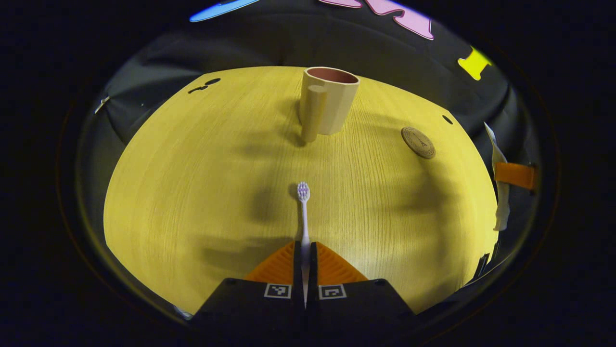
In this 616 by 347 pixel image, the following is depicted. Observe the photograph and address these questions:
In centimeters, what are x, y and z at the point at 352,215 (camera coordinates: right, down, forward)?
(5.3, 5.0, 17.0)

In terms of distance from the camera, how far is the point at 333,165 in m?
0.203

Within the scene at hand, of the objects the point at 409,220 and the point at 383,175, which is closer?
the point at 409,220

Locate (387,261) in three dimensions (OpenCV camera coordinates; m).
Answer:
(0.095, 0.114, 0.141)

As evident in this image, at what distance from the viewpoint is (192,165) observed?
0.587 ft

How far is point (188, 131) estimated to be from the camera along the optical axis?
211mm

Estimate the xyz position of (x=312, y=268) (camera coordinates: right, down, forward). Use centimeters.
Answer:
(0.3, 7.5, 9.5)

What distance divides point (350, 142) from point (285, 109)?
13.8cm

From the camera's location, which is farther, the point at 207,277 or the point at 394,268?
the point at 394,268

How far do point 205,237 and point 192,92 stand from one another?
1.487 feet

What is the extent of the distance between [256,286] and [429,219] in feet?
0.790

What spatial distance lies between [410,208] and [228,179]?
0.817 ft

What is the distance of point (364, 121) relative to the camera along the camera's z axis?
262 mm

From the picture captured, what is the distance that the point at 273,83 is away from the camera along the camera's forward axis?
0.317 metres

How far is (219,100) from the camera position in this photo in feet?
0.868

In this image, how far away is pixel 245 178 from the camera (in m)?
0.180

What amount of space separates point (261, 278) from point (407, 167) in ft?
0.844

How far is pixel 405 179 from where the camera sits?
0.670ft

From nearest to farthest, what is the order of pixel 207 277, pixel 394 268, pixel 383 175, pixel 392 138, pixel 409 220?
pixel 207 277 < pixel 394 268 < pixel 409 220 < pixel 383 175 < pixel 392 138

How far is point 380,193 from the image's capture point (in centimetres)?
18.7

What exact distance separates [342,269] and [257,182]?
14.0cm

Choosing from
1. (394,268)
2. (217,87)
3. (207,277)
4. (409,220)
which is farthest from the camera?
(217,87)

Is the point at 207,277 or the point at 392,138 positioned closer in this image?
the point at 207,277
